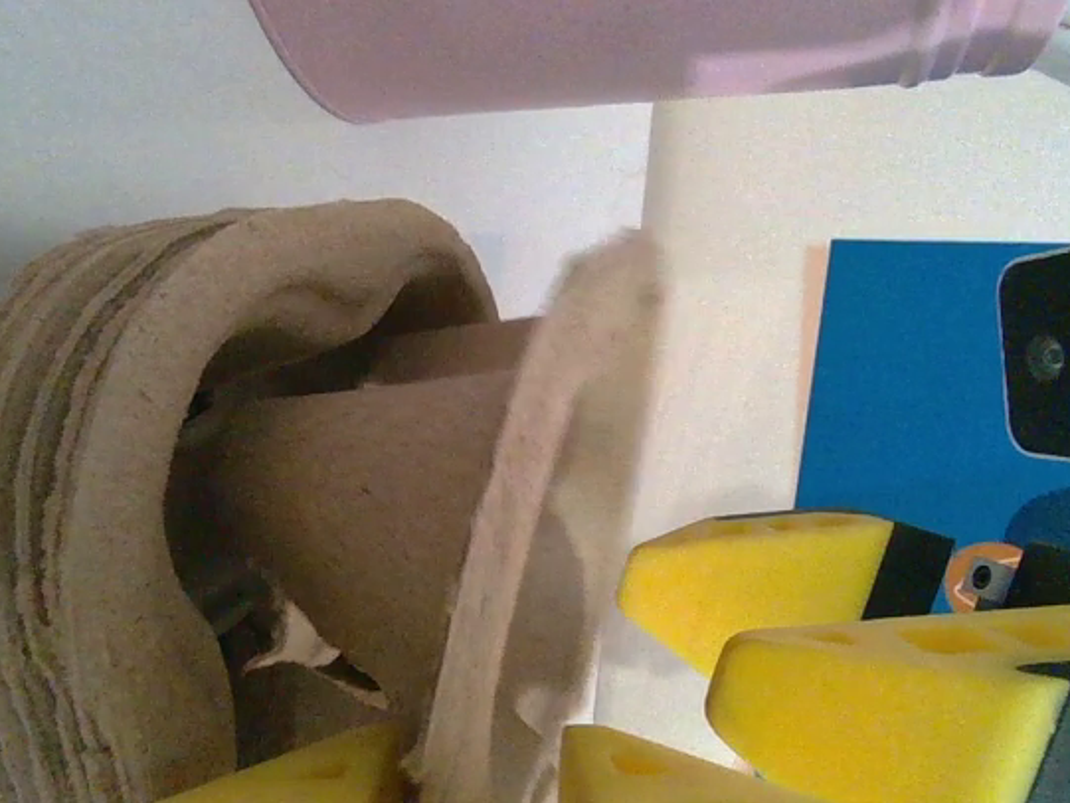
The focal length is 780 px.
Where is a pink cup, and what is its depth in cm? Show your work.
Pixel: (376, 60)
Opposite edges: (283, 61), (1033, 61)
Size in pixels = 1033 - 283 = 750 px
Physical size ≈ 15.3 cm
Distance from the camera = focal length * physical size / size in pixels = 780 * 15.3 / 750 = 15.9 cm
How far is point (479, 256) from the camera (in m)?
0.302
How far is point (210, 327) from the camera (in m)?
0.080
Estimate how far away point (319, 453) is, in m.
0.094
